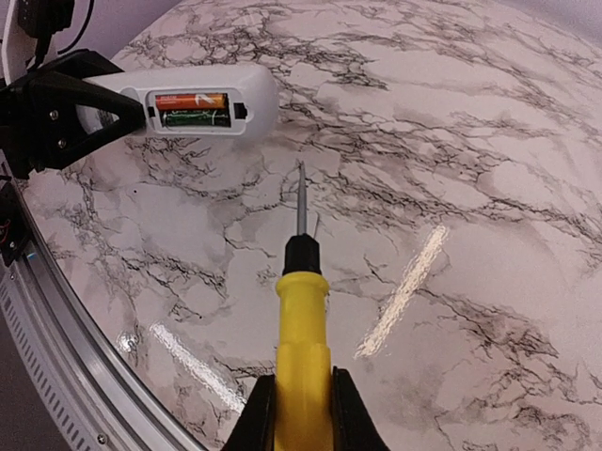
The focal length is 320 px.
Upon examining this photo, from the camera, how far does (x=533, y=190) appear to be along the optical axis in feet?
0.794

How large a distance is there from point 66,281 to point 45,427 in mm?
177

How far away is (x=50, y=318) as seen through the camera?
0.293 m

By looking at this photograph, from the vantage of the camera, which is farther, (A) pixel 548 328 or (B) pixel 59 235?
(B) pixel 59 235

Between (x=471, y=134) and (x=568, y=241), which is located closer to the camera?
(x=568, y=241)

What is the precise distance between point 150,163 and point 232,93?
23.7cm

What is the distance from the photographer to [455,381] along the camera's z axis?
196mm

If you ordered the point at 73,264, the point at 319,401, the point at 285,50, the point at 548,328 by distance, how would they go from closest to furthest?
the point at 319,401 < the point at 548,328 < the point at 73,264 < the point at 285,50

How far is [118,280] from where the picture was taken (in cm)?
29.4

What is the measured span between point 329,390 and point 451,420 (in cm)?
17.2

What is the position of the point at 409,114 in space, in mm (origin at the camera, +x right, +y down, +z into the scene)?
(119, -112, 306)

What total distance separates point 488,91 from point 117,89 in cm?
35.9

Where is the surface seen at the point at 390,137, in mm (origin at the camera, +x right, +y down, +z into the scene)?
(94, -83, 298)

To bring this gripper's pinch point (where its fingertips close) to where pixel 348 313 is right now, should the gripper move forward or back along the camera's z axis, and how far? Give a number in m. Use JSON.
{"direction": "forward", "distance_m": 0.143}

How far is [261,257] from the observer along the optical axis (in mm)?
272

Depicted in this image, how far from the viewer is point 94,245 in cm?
32.2

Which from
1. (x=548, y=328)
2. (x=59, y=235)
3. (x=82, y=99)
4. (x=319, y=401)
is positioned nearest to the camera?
(x=319, y=401)

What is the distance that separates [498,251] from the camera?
229 millimetres

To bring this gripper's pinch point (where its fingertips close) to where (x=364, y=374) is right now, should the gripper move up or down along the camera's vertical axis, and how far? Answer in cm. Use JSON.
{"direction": "down", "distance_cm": 5.8}

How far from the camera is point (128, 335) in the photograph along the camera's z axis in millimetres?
265

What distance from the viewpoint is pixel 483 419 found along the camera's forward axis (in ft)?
0.583

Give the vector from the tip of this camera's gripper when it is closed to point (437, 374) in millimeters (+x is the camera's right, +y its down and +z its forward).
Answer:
(102, 58, 108)

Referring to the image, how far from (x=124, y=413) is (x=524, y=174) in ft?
1.416

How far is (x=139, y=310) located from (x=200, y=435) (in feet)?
0.419

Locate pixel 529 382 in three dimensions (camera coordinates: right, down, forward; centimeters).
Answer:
(17.8, 12.1, 17.9)

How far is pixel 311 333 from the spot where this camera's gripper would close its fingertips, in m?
0.018
